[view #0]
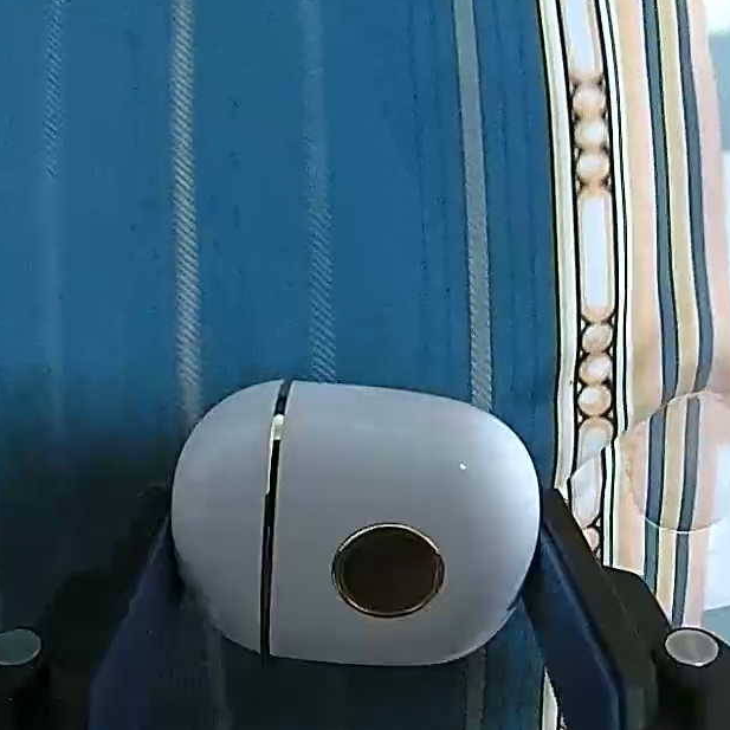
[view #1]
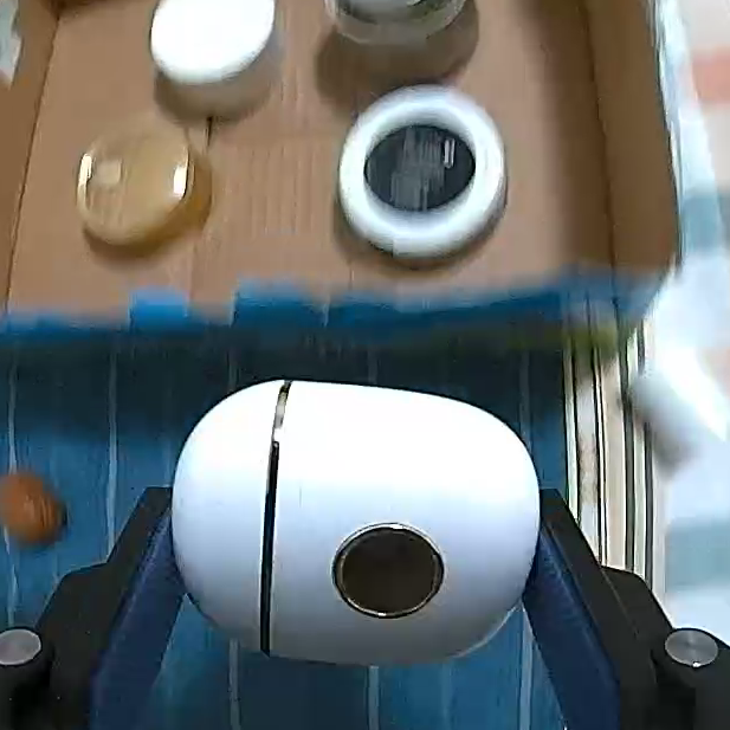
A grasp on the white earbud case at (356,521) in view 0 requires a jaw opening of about 0.053 m.
